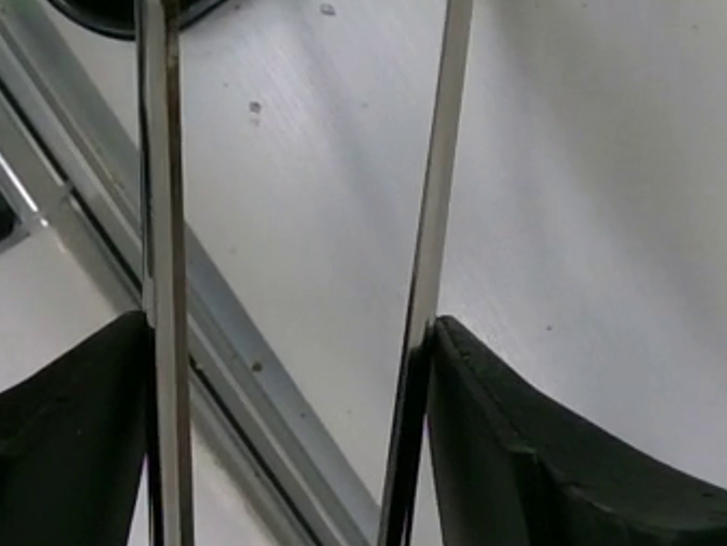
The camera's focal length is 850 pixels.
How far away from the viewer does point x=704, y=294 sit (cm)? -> About 25.2 cm
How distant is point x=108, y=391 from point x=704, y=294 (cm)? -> About 19.1 cm
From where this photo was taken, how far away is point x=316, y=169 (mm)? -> About 267 mm
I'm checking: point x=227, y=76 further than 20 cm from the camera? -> Yes
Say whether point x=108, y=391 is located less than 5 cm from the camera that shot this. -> No
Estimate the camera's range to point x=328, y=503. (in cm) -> About 32.8 cm
